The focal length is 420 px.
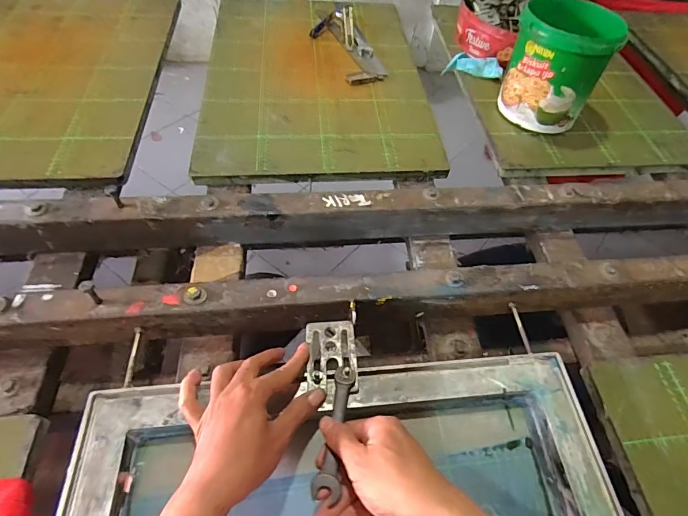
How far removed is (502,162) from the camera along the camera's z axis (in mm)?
686

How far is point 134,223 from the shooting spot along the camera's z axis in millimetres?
552

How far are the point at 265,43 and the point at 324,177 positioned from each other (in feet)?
1.283

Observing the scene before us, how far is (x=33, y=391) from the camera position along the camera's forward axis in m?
0.474

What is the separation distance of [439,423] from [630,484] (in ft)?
0.668

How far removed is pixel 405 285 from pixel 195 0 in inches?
98.45

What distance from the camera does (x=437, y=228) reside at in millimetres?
583

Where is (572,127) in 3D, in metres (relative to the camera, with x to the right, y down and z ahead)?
(0.419, -0.238, 0.747)

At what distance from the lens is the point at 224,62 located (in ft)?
2.691

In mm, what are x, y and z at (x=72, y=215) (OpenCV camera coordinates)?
(-321, -50, 535)

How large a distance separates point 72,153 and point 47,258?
0.574 ft

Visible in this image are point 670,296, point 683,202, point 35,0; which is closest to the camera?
point 670,296

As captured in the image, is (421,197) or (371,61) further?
(371,61)

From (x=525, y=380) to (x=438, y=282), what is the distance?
0.144 m

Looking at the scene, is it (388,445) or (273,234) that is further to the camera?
(273,234)

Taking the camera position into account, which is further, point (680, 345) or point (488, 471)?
point (680, 345)

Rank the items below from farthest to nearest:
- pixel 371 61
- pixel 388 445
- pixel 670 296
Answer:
pixel 371 61 → pixel 670 296 → pixel 388 445

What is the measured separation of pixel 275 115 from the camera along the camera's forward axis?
74.1 centimetres

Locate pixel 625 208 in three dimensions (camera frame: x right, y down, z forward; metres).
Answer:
(0.413, -0.072, 0.587)

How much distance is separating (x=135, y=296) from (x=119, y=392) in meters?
0.104

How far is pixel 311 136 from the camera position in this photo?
2.327 ft

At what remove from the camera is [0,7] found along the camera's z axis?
92.6 cm

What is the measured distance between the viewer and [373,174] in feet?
2.219
